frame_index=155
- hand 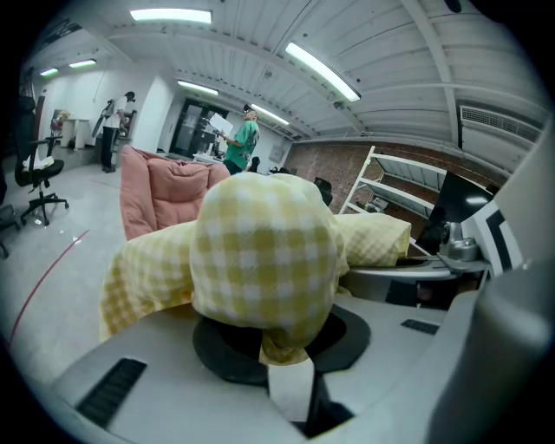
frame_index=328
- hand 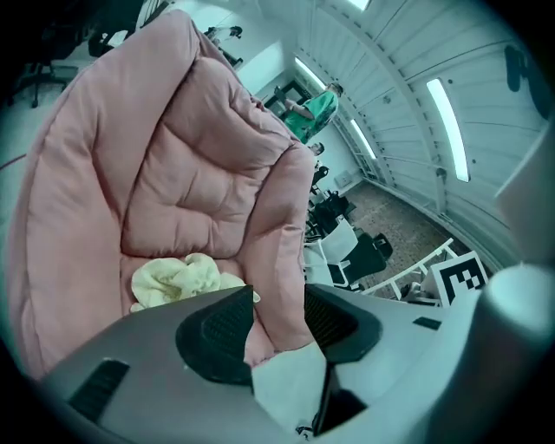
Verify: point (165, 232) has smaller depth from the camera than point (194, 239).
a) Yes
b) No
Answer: a
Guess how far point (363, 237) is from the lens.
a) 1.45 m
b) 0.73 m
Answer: a
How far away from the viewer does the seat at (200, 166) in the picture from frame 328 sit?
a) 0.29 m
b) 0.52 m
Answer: a
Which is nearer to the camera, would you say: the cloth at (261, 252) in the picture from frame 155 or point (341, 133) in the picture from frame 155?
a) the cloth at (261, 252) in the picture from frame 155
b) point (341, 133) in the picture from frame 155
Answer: a
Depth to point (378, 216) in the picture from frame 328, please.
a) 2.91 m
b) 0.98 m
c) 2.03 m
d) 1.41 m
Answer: a
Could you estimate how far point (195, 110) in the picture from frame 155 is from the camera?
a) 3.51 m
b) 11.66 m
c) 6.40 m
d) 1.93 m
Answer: a
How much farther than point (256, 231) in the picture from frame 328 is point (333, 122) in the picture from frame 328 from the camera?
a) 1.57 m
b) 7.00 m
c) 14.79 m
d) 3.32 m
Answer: d
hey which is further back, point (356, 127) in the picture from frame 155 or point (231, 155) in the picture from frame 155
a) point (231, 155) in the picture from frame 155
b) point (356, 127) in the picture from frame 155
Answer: b
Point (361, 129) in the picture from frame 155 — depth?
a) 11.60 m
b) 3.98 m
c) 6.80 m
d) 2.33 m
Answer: d
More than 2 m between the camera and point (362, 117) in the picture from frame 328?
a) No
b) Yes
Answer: b
